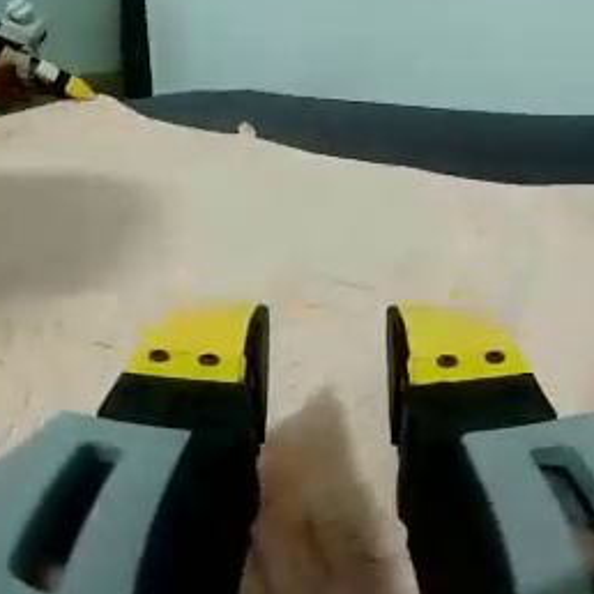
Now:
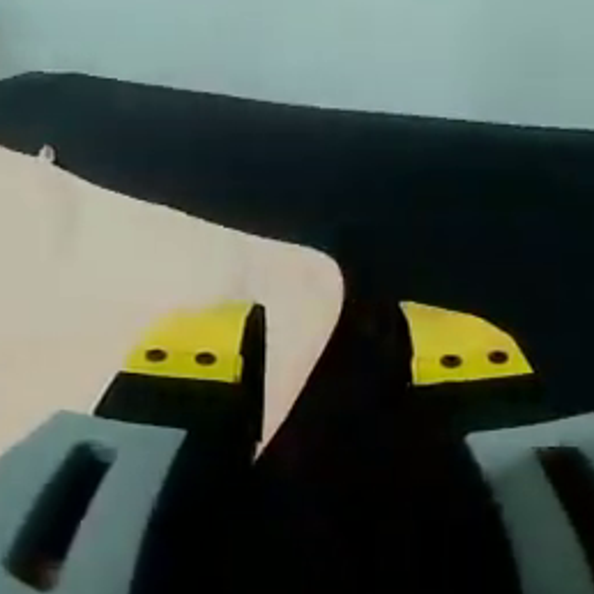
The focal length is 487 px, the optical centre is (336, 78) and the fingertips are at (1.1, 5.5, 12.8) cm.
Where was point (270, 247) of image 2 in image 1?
[532, 193]
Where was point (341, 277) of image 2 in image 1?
out of view
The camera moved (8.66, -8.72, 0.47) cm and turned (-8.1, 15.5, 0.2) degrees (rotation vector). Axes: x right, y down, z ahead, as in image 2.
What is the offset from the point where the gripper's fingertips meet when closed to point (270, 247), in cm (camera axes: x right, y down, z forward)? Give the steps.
In image 1: (532, 193)
Lens distortion: noticeable, but triangulation still works here
Without the rotation = (532, 193) rotated by (8.1, -15.5, -0.2) degrees = (388, 116)
Shift in y = 116 - 247 = -131 px
Pixels from centre = 116 - 78 = 38 px
Depth = (focal length × move down - pixels from centre × move ahead) / shift = (487 × (-8.72) - 38 × 0.47) / (-131) = (-4246.64 - 17.86) / (-131) = -4264.5 / (-131) = 32.6 cm
Right of the camera ≈ -4.6 cm
Down from the camera ≈ 11.9 cm
Offset = (right, down, depth) - fingertips = (-4.6, 11.9, 32.6) - (1.1, 5.5, 12.8) = (-5.7, 6.4, 19.8) cm
Between the fingers? no
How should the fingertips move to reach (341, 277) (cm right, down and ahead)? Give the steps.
In image 1: out of view, so can't triangulate
Estimated depth ≈ 28.3 cm
Right of the camera ≈ 0.4 cm
Down from the camera ≈ 12.3 cm
Offset = (right, down, depth) - fingertips = (0.4, 12.3, 28.3) - (1.1, 5.5, 12.8) = (-0.7, 6.8, 15.5) cm
Between the fingers? no
